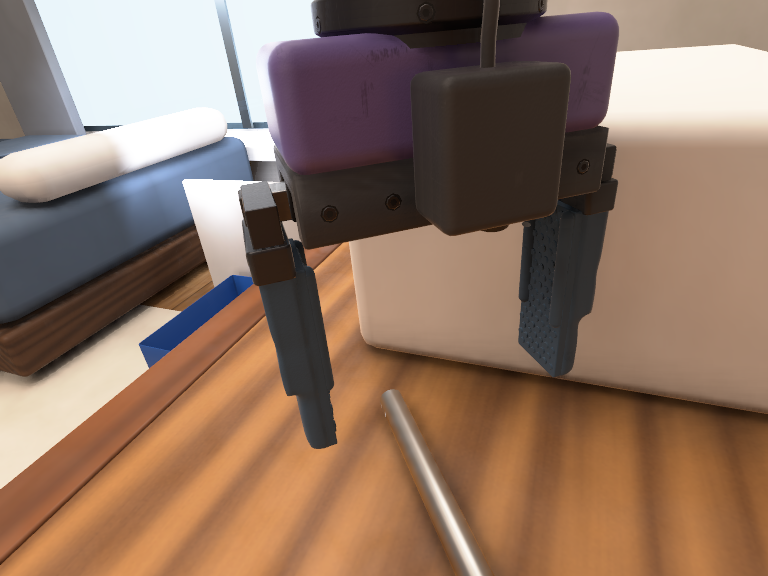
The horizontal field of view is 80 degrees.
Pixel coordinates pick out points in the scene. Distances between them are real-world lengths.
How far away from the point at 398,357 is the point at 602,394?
14.8cm

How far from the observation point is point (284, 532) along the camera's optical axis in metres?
0.242

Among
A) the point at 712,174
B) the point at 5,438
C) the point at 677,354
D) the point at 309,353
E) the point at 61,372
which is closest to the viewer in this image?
the point at 309,353

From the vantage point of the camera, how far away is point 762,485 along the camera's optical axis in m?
0.243

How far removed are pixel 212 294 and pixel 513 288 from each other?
1613 millimetres

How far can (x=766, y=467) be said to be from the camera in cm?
25.2

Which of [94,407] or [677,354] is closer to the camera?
[677,354]

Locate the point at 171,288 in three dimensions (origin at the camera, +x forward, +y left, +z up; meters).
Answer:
(2.159, 1.009, -0.002)

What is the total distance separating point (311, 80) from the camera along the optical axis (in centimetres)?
10.3

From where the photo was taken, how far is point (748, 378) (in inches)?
10.51

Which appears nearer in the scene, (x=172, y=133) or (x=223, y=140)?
(x=172, y=133)

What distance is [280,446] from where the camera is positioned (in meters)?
0.294

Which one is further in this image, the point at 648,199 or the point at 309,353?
the point at 648,199

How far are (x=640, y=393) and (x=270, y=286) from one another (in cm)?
27.9

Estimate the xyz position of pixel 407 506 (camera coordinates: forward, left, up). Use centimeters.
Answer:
(24.9, -1.3, -12.0)

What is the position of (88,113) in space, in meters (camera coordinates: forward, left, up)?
(3.058, 1.987, 1.174)

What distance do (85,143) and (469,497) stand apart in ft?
6.386

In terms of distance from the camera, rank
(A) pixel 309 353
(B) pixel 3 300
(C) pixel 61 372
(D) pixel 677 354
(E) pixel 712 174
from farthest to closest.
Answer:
(C) pixel 61 372 → (B) pixel 3 300 → (D) pixel 677 354 → (E) pixel 712 174 → (A) pixel 309 353

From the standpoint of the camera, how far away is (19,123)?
3.395m

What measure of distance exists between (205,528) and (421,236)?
212 mm

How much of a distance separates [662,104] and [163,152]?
82.76 inches

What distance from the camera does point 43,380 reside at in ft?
5.260

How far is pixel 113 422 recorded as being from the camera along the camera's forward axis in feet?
1.060
